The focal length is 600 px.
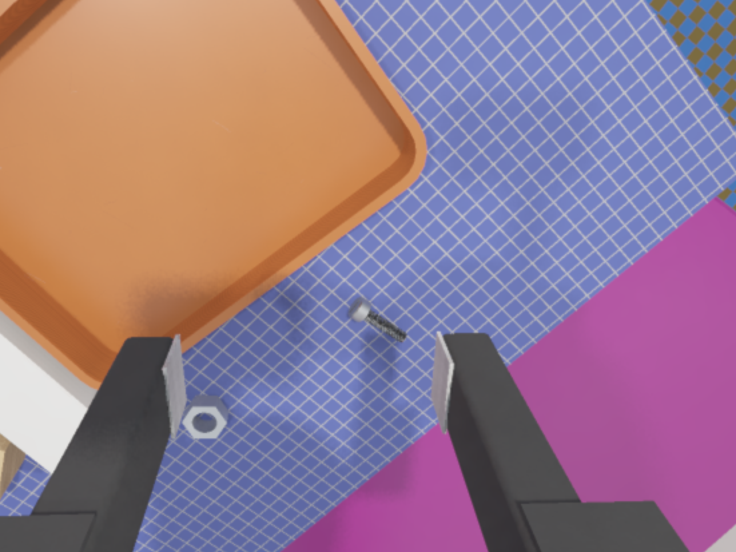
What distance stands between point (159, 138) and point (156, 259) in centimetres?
5.5

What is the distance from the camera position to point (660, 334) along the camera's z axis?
322 mm

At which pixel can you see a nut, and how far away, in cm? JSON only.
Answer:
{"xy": [203, 425], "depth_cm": 30.6}

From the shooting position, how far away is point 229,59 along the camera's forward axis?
24.0cm

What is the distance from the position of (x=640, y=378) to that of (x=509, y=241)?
11.4cm

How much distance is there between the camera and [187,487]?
326mm

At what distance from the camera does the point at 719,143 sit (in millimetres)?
283

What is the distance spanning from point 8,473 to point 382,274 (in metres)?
0.205

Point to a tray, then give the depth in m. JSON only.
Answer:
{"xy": [140, 146], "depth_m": 0.249}

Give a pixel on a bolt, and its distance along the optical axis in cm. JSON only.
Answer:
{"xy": [376, 320], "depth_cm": 28.8}

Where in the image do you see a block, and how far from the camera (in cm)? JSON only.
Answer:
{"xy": [6, 378], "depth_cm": 24.8}

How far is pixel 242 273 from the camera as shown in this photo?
0.277 meters

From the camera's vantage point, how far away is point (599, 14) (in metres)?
0.254

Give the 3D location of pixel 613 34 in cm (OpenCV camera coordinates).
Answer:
(10.1, -10.0, 25.8)

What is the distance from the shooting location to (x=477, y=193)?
0.913ft

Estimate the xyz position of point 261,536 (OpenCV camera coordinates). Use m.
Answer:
(-0.062, 0.151, 0.346)

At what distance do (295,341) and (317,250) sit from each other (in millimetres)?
67

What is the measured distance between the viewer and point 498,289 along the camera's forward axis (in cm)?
29.9
